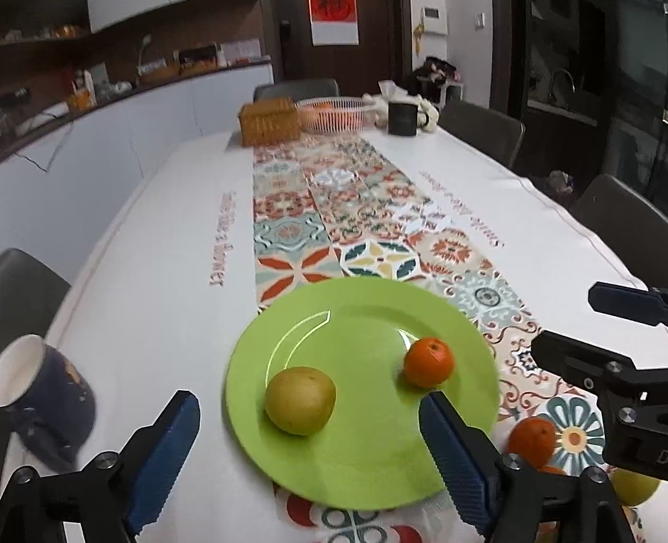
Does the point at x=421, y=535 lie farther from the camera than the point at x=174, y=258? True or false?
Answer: False
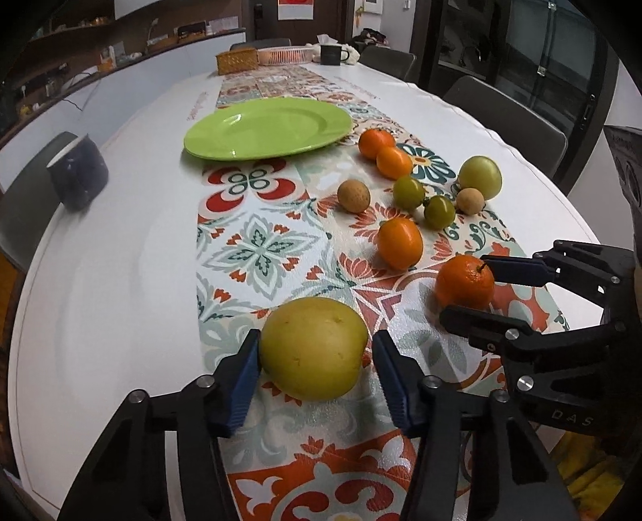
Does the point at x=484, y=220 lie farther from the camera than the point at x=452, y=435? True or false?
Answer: True
